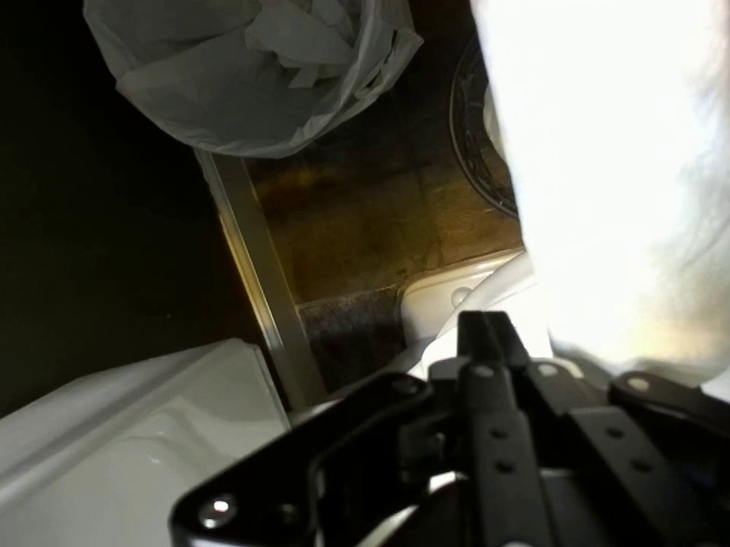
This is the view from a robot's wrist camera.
[request] In terms of distance to the camera, which is greater: the tissue holder at [469, 153] or the lined bin at [216, 91]?
(A) the lined bin
(B) the tissue holder
[reply] (B)
[request] In terms of distance to the camera, which is greater: pixel [480, 273] or pixel [235, 45]?
(A) pixel [480, 273]
(B) pixel [235, 45]
[reply] (A)
[request] In terms of distance to the camera, which is greater: pixel [168, 475] or the brown floor at [376, 221]?
(A) the brown floor at [376, 221]
(B) pixel [168, 475]
[reply] (A)
[request] In terms of distance to the camera, which is greater: pixel [0, 60] or pixel [350, 305]?
(A) pixel [350, 305]
(B) pixel [0, 60]
[reply] (A)
